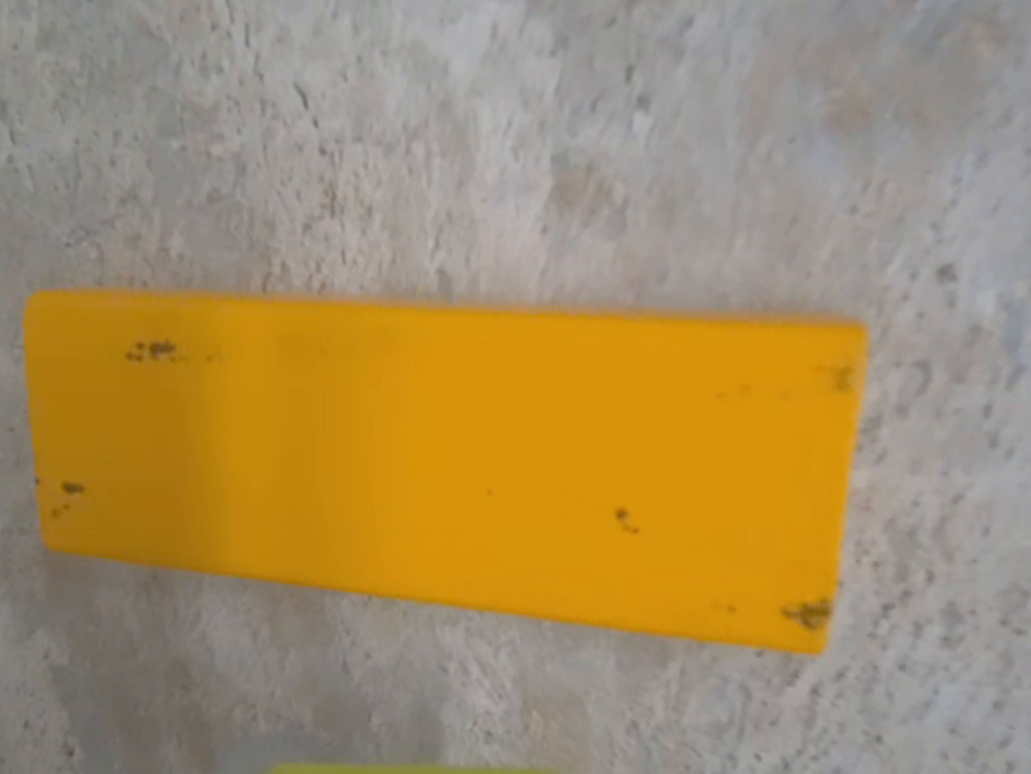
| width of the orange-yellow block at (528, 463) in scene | 1 inch. |
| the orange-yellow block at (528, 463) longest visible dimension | 4 inches. |
